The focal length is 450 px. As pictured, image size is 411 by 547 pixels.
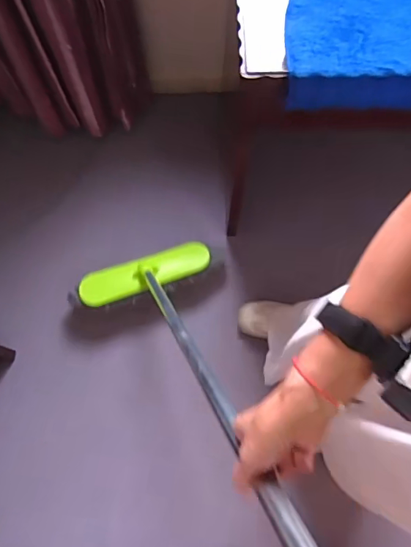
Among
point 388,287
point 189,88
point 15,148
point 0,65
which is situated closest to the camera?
point 388,287

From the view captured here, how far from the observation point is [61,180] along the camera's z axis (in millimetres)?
1586

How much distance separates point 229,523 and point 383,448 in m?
0.761

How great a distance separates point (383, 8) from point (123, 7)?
0.955 metres

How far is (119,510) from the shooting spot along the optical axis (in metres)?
1.266

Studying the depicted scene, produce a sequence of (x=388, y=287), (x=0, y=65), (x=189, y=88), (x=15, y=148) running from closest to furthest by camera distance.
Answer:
1. (x=388, y=287)
2. (x=0, y=65)
3. (x=15, y=148)
4. (x=189, y=88)

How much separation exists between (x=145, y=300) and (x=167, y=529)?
595mm

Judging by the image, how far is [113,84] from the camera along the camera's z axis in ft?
4.328

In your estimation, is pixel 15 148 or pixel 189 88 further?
pixel 189 88

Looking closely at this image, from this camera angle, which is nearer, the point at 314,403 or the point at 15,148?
the point at 314,403

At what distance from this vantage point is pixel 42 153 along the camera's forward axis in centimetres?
152.2

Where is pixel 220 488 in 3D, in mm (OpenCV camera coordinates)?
(35, 573, 1308)

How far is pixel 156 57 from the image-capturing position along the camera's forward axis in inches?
62.47

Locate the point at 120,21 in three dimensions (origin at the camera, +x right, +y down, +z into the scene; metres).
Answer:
(-0.293, -0.876, 1.425)

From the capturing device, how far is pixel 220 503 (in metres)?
1.291

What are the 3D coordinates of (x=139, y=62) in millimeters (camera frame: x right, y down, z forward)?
(-248, -788, 1556)

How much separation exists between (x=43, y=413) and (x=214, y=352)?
20.96 inches

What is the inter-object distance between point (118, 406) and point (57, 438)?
0.612 ft

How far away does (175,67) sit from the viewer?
5.366 ft

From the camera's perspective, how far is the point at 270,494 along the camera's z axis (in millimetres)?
434

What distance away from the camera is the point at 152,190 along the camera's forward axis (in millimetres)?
1667

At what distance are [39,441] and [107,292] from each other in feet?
1.518

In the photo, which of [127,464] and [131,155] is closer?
[127,464]
